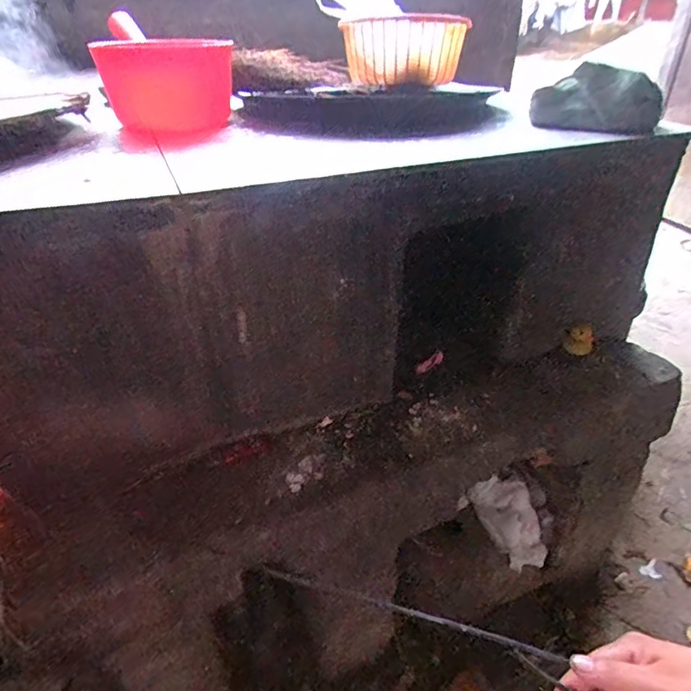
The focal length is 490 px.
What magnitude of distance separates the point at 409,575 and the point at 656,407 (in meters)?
0.46

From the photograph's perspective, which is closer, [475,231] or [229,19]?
[475,231]

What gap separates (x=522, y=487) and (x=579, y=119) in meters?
0.56

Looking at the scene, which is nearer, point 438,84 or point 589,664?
point 589,664

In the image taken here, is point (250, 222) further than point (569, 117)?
No

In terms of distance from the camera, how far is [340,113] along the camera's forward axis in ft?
2.50

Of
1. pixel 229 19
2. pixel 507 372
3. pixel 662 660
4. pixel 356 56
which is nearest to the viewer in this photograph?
pixel 662 660

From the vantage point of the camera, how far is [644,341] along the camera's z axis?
1.60 metres

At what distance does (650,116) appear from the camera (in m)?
0.60

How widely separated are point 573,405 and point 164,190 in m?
0.65

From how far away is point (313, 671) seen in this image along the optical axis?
2.442ft

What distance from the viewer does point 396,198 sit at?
1.769ft

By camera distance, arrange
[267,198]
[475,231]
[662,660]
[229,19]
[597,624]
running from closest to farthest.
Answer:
[662,660] < [267,198] < [475,231] < [597,624] < [229,19]

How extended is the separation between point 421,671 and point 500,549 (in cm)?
22.0

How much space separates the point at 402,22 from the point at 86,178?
69.3 centimetres

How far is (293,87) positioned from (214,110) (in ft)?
0.45

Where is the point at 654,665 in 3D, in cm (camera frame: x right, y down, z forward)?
(21.7, 22.5, 34.7)

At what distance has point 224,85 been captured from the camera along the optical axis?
0.69 meters

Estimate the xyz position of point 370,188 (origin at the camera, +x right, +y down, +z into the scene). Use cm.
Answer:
(2.6, -16.2, 51.1)

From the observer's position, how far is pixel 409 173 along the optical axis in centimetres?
51.9

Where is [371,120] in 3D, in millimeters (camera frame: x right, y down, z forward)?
(40, -342, 752)

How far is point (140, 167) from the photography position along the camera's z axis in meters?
0.51

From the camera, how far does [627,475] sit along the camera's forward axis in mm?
789
